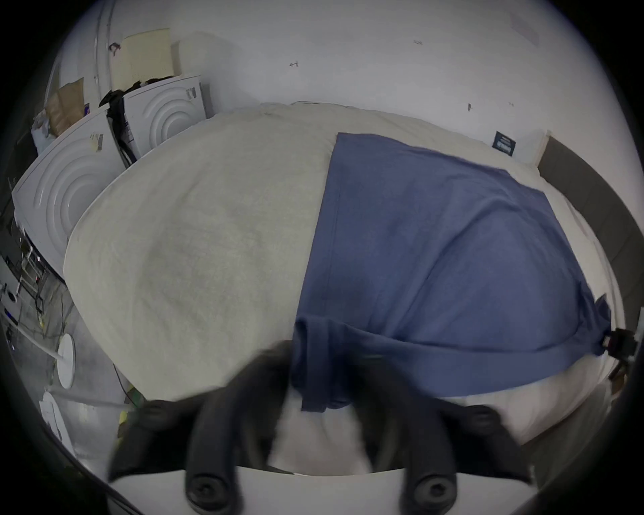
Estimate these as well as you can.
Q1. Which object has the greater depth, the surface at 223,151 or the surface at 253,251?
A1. surface at 223,151

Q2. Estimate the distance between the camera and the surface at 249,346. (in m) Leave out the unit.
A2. 0.122

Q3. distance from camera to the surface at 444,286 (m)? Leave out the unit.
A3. 0.163

